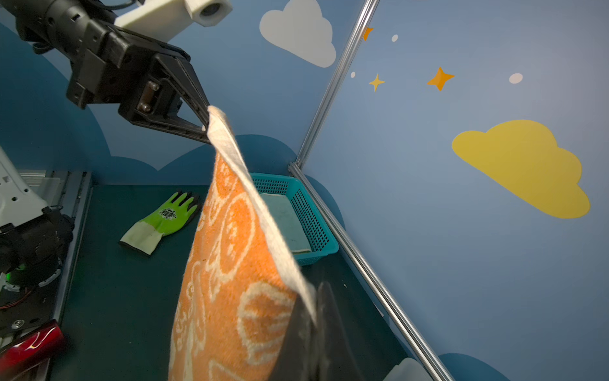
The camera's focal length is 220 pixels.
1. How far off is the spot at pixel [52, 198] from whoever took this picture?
The camera is 550 mm from the spot at pixel [52, 198].
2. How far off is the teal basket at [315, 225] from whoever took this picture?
The camera is 790 mm from the teal basket at [315, 225].
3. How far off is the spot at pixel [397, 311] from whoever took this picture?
The camera is 645 mm from the spot at pixel [397, 311].
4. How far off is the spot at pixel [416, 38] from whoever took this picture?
The camera is 603 mm from the spot at pixel [416, 38].
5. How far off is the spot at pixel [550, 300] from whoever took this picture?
The camera is 425 mm from the spot at pixel [550, 300].
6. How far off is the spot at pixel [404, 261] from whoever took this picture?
The camera is 651 mm from the spot at pixel [404, 261].
